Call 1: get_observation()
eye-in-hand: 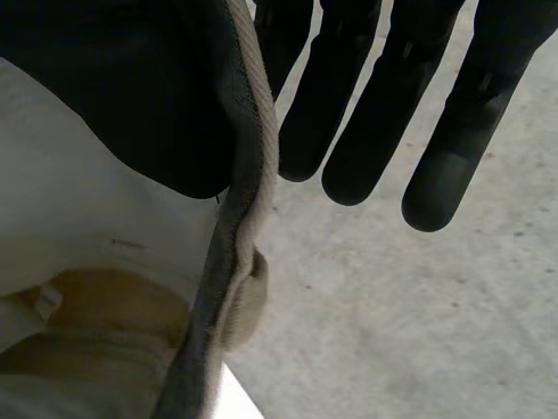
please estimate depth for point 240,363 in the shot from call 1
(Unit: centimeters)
about 55.4 cm
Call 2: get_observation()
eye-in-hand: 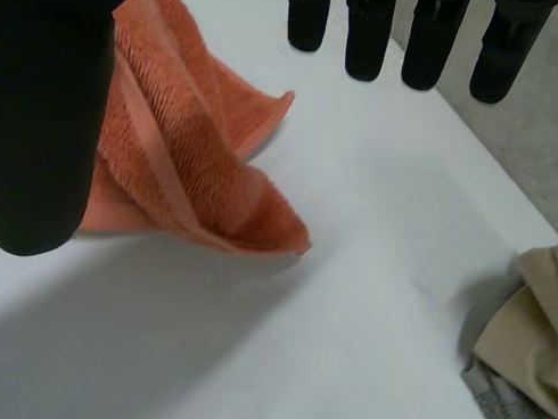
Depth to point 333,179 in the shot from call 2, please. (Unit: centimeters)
about 39.0 cm
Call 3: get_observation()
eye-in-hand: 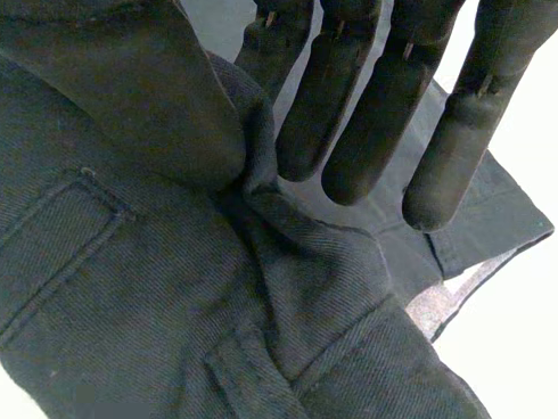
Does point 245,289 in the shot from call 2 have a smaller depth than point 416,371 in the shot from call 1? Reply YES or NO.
YES
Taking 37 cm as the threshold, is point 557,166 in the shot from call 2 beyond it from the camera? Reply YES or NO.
YES
